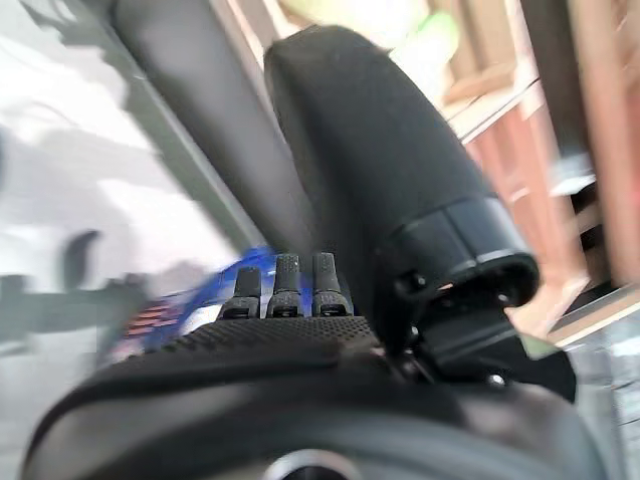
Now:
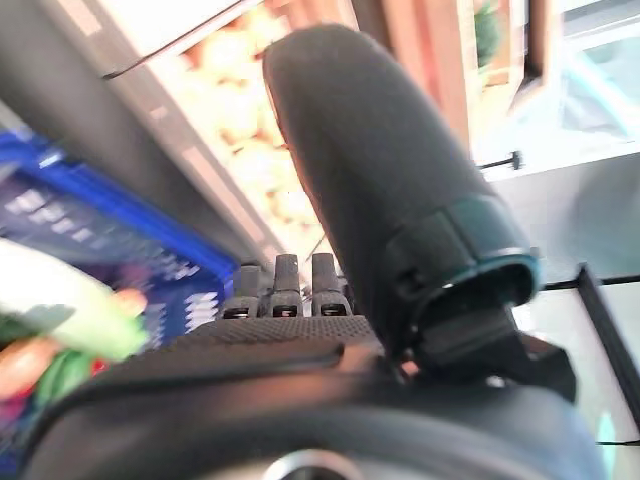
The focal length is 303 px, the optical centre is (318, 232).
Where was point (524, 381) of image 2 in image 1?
on the gripper
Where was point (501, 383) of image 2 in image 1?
on the gripper
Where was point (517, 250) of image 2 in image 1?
on the gripper
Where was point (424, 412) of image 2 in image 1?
on the gripper
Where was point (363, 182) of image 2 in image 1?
on the gripper
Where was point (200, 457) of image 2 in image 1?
on the gripper
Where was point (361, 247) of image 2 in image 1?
on the gripper
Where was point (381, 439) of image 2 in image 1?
on the gripper
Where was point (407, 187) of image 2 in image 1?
on the gripper
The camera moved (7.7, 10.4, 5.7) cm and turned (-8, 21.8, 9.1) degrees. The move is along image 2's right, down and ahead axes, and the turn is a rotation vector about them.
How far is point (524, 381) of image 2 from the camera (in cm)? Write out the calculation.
In image 1: it moves with the camera, so can't triangulate
Estimated depth: about 5.5 cm
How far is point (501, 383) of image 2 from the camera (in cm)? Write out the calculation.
In image 1: it moves with the camera, so can't triangulate
Estimated depth: about 5.6 cm
